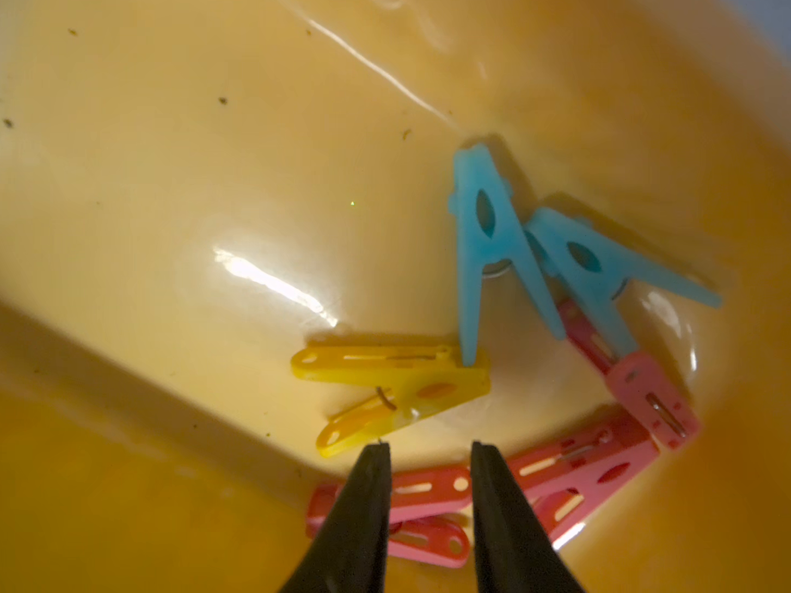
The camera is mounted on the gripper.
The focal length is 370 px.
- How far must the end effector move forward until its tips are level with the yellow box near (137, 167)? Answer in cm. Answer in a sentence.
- Along where the gripper points, the separation between its tips and the yellow box near (137, 167) is 3.6 centimeters.
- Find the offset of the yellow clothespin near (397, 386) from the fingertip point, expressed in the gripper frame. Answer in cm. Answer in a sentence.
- To bring the fingertips to the yellow clothespin near (397, 386), the gripper must move 1.0 centimeters left, 1.0 centimeters up and 1.7 centimeters forward.
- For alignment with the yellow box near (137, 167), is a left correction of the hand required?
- Yes.
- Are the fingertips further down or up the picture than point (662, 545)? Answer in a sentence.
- The fingertips are further up in the picture.
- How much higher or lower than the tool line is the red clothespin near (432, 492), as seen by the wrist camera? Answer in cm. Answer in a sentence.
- For the arm to point straight at the red clothespin near (432, 492), its up/down shift in the gripper's own frame is 3.1 centimeters down.
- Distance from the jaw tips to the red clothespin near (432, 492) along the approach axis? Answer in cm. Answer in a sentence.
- For the fingertips to be even with the red clothespin near (432, 492), the arm must advance 1.4 centimeters.
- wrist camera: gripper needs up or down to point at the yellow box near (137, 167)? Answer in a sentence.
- To aim directly at the yellow box near (137, 167), the end effector must shift, in its own camera frame, up.
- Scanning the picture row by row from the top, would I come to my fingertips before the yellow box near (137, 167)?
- No.
